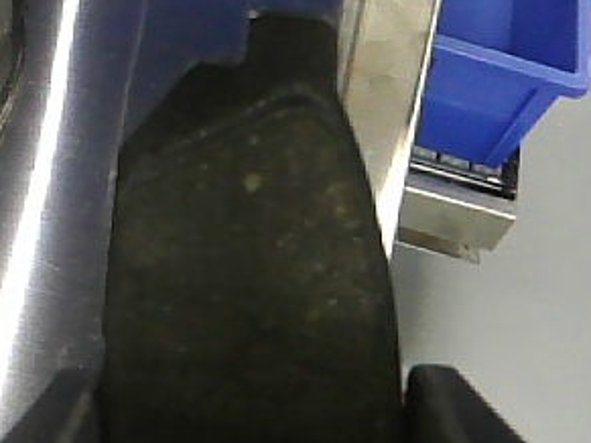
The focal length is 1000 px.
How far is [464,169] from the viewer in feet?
4.049

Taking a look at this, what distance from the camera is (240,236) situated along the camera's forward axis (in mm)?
113

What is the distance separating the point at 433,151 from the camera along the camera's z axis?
124.2 cm

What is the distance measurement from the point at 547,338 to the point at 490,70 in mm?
399

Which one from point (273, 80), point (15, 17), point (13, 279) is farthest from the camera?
point (15, 17)

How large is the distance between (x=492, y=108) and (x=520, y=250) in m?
0.299

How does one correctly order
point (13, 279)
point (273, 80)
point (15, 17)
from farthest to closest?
point (15, 17) > point (13, 279) > point (273, 80)

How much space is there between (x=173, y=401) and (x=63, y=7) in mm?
324

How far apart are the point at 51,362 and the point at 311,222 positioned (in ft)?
0.745

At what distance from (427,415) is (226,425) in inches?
0.87

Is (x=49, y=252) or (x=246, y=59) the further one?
(x=49, y=252)

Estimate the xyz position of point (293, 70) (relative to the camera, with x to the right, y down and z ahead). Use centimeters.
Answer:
(0.0, -1.8, 12.1)

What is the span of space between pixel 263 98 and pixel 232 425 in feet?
0.122

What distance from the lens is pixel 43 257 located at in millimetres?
342

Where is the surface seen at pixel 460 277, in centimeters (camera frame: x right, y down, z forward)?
(22.0, 7.5, 135.7)

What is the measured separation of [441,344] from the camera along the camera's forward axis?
1.274m

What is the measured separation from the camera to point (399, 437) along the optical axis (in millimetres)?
120

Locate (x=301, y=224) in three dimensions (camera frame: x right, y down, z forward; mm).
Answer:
(1, 0, 113)

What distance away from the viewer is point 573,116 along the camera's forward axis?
1610 millimetres

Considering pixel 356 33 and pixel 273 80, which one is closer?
pixel 273 80

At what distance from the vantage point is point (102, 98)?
38.3 cm

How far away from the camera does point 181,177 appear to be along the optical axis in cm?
11.5
